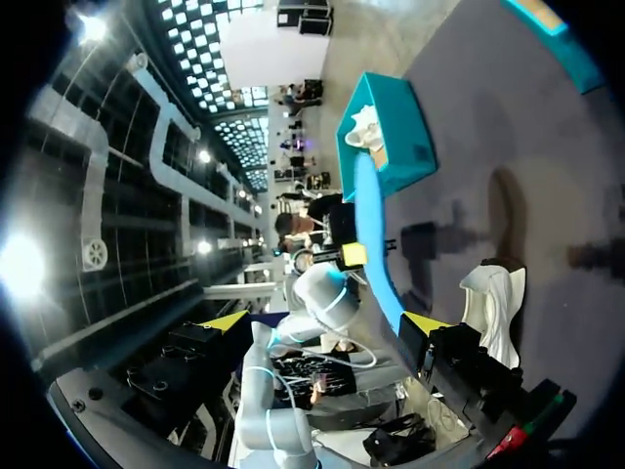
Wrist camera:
closer: the point at column 289, row 68 or the insole at column 376, row 254: The insole at column 376, row 254.
camera-nearest of the point at column 353, row 235 and the point at column 190, row 90: The point at column 353, row 235.
the point at column 166, row 259 depth (from camera): 4.6 metres.
farther from viewpoint the point at column 343, row 79 vs the point at column 200, row 97: The point at column 200, row 97.
the point at column 289, row 68 distance from the point at column 200, row 97: 3.1 metres.
the point at column 194, row 241 distance from lens: 5.9 metres.
